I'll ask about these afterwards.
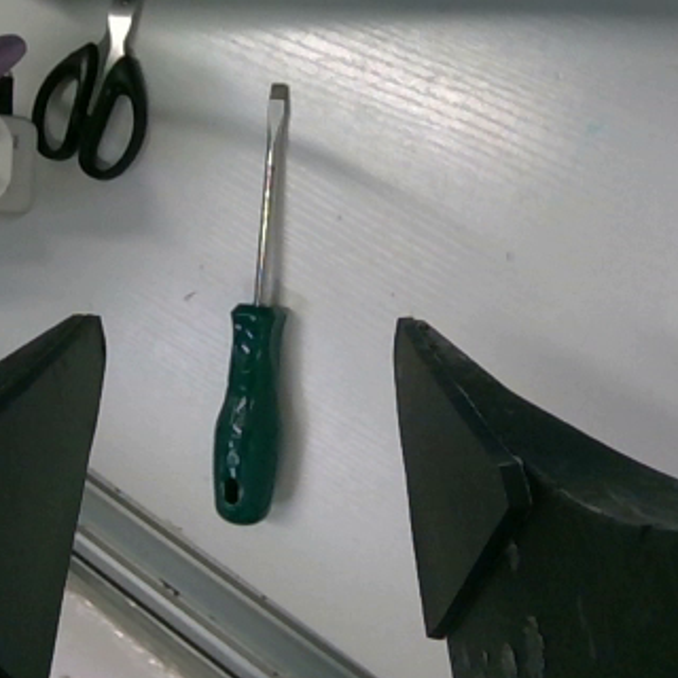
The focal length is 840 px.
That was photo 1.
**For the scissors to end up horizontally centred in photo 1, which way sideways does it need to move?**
right

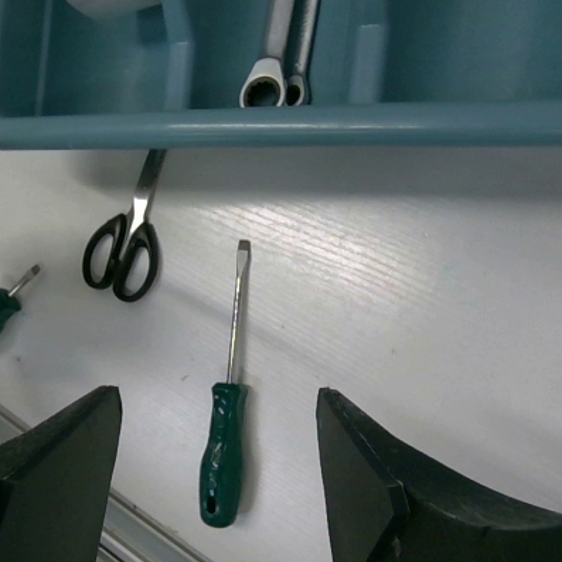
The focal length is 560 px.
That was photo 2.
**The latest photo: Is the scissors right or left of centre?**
left

